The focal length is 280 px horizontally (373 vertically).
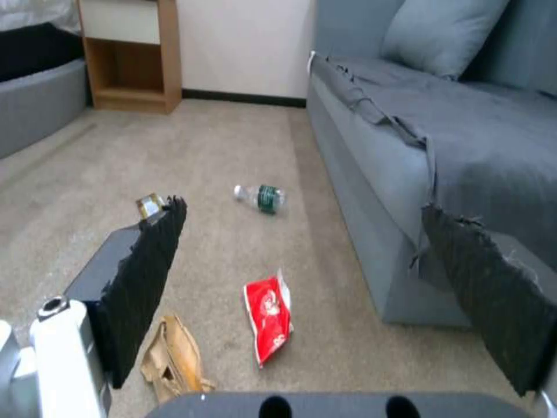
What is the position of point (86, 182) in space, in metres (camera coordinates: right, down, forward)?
(-0.658, -0.069, 0.955)

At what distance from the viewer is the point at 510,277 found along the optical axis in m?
0.08

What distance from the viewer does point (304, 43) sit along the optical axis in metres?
1.78

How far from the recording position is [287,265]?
2.440ft

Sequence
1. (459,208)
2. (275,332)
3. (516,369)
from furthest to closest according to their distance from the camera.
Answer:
(275,332) → (459,208) → (516,369)

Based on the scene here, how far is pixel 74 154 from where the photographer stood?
1.10m

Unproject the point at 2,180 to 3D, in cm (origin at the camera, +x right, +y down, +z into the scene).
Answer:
(-89.9, -7.0, 91.0)

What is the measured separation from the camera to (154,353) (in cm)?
49.3

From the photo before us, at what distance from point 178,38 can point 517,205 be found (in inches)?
70.37

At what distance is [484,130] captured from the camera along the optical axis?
0.57 meters

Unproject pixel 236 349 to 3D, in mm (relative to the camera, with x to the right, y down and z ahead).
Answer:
(-85, 206, 550)

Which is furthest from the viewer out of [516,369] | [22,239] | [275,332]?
[22,239]

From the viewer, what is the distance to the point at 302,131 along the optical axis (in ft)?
5.07

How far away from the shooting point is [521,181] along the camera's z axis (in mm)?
450

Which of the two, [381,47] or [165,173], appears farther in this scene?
[381,47]

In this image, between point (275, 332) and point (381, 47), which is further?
point (381, 47)

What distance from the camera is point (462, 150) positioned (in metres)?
0.46

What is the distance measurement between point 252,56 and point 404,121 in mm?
1424

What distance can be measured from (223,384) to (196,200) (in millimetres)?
536

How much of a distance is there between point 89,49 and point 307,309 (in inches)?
59.99

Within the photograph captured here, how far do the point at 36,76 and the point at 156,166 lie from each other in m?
0.59

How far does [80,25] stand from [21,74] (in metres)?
0.41
